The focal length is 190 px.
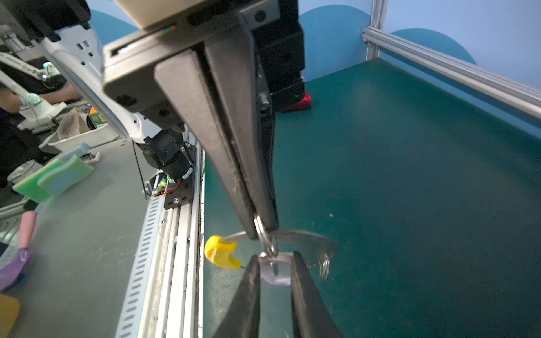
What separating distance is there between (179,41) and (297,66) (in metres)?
0.07

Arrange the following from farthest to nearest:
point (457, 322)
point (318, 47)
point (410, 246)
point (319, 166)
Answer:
point (318, 47), point (319, 166), point (410, 246), point (457, 322)

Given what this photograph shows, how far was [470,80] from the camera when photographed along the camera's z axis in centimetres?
42.6

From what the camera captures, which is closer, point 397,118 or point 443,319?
point 443,319

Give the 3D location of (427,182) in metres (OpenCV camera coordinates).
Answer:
(0.300, 0.053, 0.368)

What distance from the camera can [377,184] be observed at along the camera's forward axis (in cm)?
38.7

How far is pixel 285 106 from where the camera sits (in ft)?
0.44

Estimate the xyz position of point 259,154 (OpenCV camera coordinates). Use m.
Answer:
(-0.005, 0.000, 0.080)

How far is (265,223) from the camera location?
84 mm

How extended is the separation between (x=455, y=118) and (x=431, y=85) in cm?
15.0

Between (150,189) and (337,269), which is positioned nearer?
(337,269)

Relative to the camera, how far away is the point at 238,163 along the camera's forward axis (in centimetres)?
8.2

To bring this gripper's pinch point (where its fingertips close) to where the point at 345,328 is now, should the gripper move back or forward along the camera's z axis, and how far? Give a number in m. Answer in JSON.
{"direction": "forward", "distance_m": 0.163}

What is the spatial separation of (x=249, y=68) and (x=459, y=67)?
601 mm

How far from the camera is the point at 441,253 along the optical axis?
29.0 cm

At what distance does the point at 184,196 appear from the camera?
457 mm

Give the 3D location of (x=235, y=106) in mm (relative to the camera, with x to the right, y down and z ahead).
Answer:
(-15, -18, 76)

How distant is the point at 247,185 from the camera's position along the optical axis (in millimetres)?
82

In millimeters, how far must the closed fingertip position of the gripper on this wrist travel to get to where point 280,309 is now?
255

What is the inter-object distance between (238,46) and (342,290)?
33.4 centimetres

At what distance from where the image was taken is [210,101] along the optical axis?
0.256 feet

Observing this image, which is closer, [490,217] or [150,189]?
[490,217]

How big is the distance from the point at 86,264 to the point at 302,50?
0.57 meters

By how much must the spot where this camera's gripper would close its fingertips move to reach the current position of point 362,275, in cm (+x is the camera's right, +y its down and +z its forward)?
(14.0, 12.5, 19.8)

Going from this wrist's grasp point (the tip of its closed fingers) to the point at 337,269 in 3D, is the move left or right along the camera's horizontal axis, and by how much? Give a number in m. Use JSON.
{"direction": "right", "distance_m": 0.106}

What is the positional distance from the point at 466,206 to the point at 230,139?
438mm

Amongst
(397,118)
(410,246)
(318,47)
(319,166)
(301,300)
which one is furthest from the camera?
(318,47)
